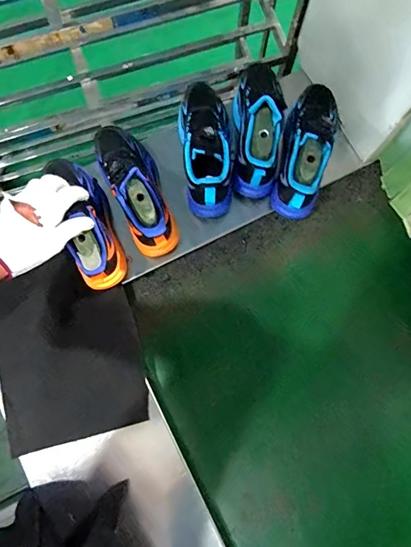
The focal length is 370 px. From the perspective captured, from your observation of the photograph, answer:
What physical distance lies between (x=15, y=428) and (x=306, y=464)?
49.2cm

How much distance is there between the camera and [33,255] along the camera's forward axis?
518 millimetres

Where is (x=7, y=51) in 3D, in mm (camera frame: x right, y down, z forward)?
(-336, -377, 635)

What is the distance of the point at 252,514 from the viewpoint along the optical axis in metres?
0.626

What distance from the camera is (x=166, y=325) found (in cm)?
67.4

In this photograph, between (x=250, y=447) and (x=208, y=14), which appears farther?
(x=208, y=14)

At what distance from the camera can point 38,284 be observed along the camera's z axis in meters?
0.660

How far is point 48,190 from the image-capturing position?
1.706ft

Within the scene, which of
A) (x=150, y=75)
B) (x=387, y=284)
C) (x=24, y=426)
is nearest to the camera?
(x=24, y=426)

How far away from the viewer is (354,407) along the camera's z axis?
25.65 inches

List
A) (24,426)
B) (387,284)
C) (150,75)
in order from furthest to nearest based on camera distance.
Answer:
(150,75)
(387,284)
(24,426)

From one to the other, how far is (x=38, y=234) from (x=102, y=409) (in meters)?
0.307

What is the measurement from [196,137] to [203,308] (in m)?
0.297

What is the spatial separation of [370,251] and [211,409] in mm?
416

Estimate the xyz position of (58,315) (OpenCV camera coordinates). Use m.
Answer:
(-0.257, 0.073, 0.653)

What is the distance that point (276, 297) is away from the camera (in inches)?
27.33

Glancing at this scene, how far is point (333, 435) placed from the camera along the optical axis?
64.9cm

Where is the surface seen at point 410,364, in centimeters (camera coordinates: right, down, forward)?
(35.7, 15.8, 65.0)

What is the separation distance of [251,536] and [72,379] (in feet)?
1.305

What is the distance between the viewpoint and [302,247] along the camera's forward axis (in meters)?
0.708

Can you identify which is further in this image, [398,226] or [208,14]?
[208,14]

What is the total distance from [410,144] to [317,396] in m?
0.451
